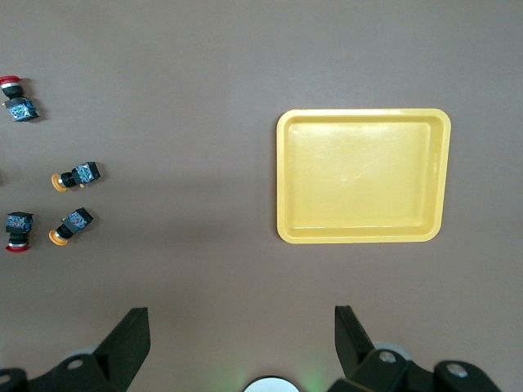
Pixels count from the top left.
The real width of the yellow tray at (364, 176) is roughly 33.7 centimeters.
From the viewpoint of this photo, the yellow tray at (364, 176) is 64.6 centimeters away.
